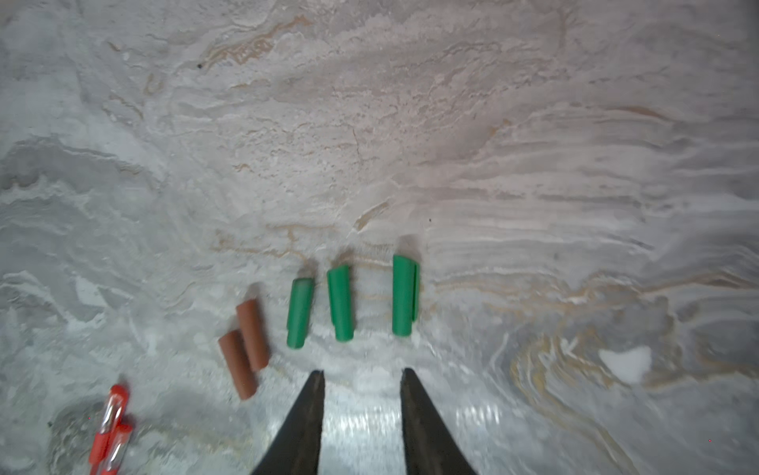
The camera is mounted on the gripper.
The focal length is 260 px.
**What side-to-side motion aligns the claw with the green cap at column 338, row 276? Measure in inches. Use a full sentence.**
The horizontal offset in the image from the tool tip to the green cap at column 338, row 276 is 0.4 inches to the left.

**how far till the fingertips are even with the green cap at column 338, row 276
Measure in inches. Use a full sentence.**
Along the gripper's pointing direction, the green cap at column 338, row 276 lies ahead of the fingertips by 2.5 inches.

